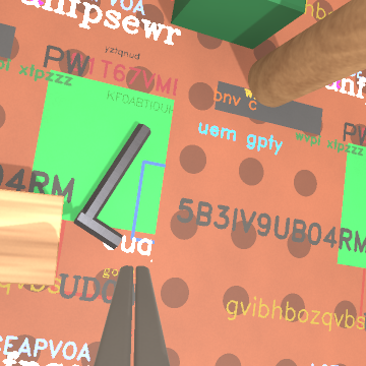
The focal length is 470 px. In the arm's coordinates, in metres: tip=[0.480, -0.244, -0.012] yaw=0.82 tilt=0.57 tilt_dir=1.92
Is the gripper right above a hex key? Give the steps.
Hex key: pixel (109, 187)
Going straight down, the gripper lands at: (101, 259)
Error right in the image ≈ 0.001 m
Error up in the image ≈ 0.033 m
Image right, in the arm's axes = (cos(yaw), sin(yaw)) = (cos(0.82), sin(0.82)) = (0.682, 0.731)
Image up, in the arm's axes = (-sin(yaw), cos(yaw)) = (-0.731, 0.682)
Move = error right × image right + error up × image up = 0.001 × (0.682, 0.731) + 0.033 × (-0.731, 0.682) = (-0.023, 0.023) m
New position = tip + move = (0.480, -0.244) + (-0.023, 0.023) = (0.457, -0.221) m
Length of the move = √((-0.023)² + 0.023²) = 0.033 m
Lined up (within 0.02 m)? 0.033 ≥ 0.02, so no
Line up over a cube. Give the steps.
Cube: pixel (11, 237)
Going straight down, the gripper lands at: (101, 259)
Error right in the image ≈ -0.041 m
Error up in the image ≈ 0.010 m
Image right, in the arm's axes = (cos(yaw), sin(yaw)) = (cos(0.82), sin(0.82)) = (0.682, 0.731)
Image up, in the arm's axes = (-sin(yaw), cos(yaw)) = (-0.731, 0.682)
Move = error right × image right + error up × image up = -0.041 × (0.682, 0.731) + 0.010 × (-0.731, 0.682) = (-0.035, -0.023) m
New position = tip + move = (0.480, -0.244) + (-0.035, -0.023) = (0.445, -0.267) m
Length of the move = √((-0.035)² + (-0.023)²) = 0.042 m
Already lined up (within 0.02 m)? 0.042 ≥ 0.02, so no
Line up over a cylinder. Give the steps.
Cylinder: pixel (340, 47)
Going straight down, the gripper lands at: (101, 259)
Error right in the image ≈ 0.077 m
Error up in the image ≈ 0.086 m
Image right, in the arm's axes = (cos(yaw), sin(yaw)) = (cos(0.82), sin(0.82)) = (0.682, 0.731)
Image up, in the arm's axes = (-sin(yaw), cos(yaw)) = (-0.731, 0.682)
Move = error right × image right + error up × image up = 0.077 × (0.682, 0.731) + 0.086 × (-0.731, 0.682) = (-0.010, 0.115) m
New position = tip + move = (0.480, -0.244) + (-0.010, 0.115) = (0.470, -0.129) m
Length of the move = √((-0.010)² + 0.115²) = 0.115 m
Already lined up (within 0.02 m)? 0.115 ≥ 0.02, so no
